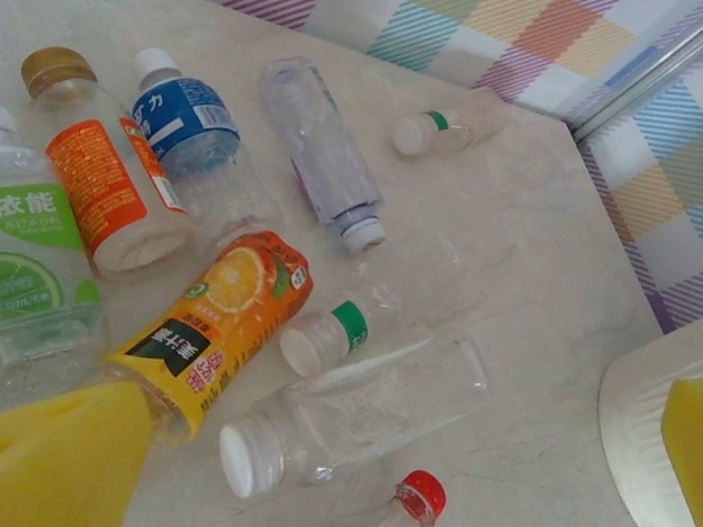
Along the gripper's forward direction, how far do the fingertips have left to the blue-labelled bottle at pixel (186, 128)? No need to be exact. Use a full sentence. Moving straight along its axis, the tool tip reaches the level of the blue-labelled bottle at pixel (186, 128) after 26 centimeters.
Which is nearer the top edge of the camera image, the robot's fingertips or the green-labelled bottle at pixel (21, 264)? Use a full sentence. The green-labelled bottle at pixel (21, 264) is closer to the top edge than the robot's fingertips.
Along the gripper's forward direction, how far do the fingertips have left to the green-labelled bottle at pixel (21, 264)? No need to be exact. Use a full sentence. Moving straight along its axis, the tool tip reaches the level of the green-labelled bottle at pixel (21, 264) after 14 centimeters.
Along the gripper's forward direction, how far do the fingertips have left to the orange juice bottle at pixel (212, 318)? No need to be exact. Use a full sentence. Moving straight along its axis, the tool tip reaches the level of the orange juice bottle at pixel (212, 318) after 16 centimeters.
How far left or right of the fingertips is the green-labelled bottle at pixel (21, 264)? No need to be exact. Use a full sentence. To line the gripper up with the green-labelled bottle at pixel (21, 264), it needs to move 18 centimeters to the left.
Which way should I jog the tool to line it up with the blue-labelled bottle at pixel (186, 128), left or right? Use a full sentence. Compared with the jaws, the blue-labelled bottle at pixel (186, 128) is off to the left.
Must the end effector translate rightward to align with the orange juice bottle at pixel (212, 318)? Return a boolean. False
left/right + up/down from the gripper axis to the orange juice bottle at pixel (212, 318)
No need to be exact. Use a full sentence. The alignment correction needed for the orange juice bottle at pixel (212, 318) in the tool frame is 10 centimeters to the left and 10 centimeters down.
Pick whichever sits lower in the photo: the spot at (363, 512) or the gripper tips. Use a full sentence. In the photo, the spot at (363, 512) appears lower than the gripper tips.
